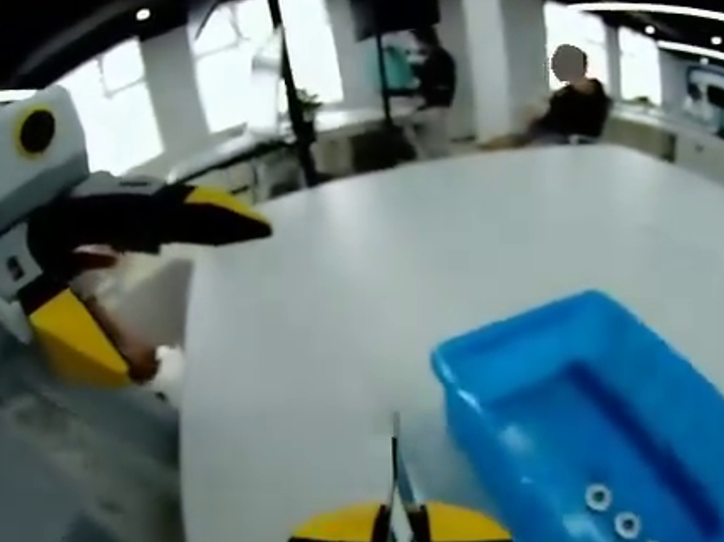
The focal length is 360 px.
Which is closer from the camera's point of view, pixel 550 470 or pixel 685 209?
pixel 550 470

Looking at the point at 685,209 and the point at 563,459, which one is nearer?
the point at 563,459

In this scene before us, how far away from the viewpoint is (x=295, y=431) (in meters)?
0.205

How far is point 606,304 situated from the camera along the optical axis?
0.180m

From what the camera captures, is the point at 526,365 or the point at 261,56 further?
the point at 261,56

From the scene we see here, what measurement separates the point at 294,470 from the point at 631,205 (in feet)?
1.878

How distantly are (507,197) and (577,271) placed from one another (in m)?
0.226

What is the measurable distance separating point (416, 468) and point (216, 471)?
123mm

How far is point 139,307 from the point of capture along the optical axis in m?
0.839

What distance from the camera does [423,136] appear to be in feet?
6.953

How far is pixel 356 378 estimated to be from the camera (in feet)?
0.777

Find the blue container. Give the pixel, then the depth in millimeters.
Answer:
[650, 422], 144 millimeters

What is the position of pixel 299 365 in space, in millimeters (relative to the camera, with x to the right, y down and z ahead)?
(-48, 69, 258)

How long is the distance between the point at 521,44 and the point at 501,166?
3262 millimetres

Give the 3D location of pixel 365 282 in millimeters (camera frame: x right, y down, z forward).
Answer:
(3, 11, 348)

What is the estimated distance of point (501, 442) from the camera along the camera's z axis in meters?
0.120

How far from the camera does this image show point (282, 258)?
43.0 cm

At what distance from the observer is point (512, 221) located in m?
0.424
